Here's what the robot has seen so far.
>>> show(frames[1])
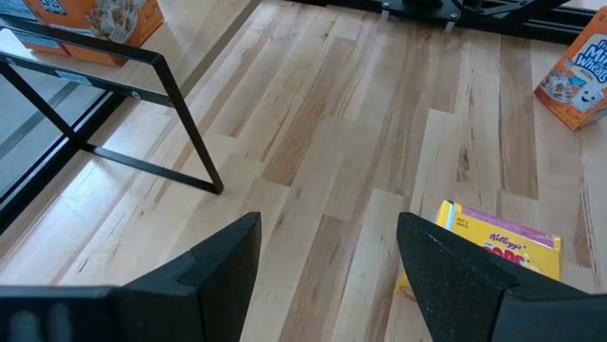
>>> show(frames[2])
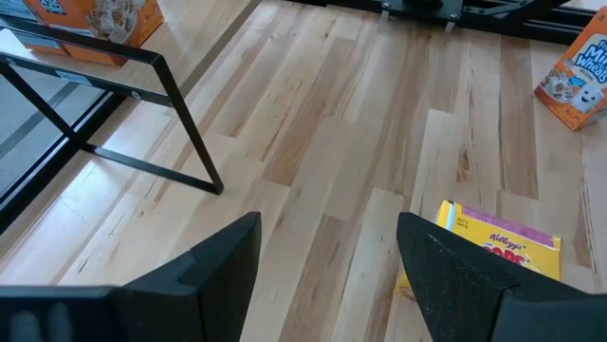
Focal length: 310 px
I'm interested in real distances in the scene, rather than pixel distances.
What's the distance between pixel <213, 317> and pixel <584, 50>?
47.9 centimeters
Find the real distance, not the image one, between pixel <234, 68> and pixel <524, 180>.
41.5 centimeters
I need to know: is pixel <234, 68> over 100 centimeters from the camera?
no
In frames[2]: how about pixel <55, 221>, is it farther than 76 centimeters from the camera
no
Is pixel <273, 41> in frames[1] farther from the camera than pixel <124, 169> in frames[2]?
yes
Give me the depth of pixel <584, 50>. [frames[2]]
35.2 centimeters
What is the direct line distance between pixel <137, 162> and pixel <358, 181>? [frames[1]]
26.9 centimeters
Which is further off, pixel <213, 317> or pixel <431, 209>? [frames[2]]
pixel <431, 209>
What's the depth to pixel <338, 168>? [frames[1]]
36.7 centimeters
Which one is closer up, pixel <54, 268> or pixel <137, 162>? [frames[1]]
pixel <54, 268>
